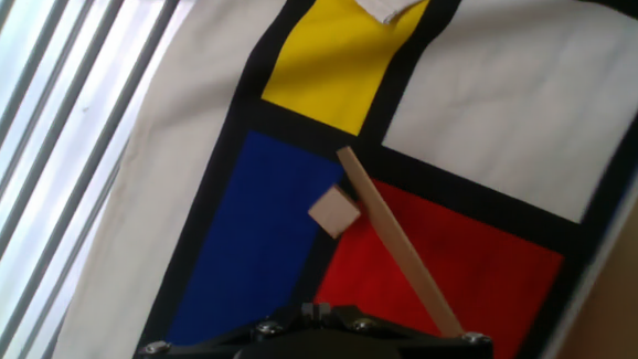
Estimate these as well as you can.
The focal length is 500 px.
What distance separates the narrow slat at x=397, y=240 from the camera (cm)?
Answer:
33.5 cm
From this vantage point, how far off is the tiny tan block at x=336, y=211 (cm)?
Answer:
37.2 cm
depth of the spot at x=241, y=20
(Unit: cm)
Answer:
38.5 cm
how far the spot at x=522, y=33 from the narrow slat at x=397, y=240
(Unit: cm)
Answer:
18.4 cm
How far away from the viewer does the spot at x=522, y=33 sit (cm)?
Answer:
37.2 cm
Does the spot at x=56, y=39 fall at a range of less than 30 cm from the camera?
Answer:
No
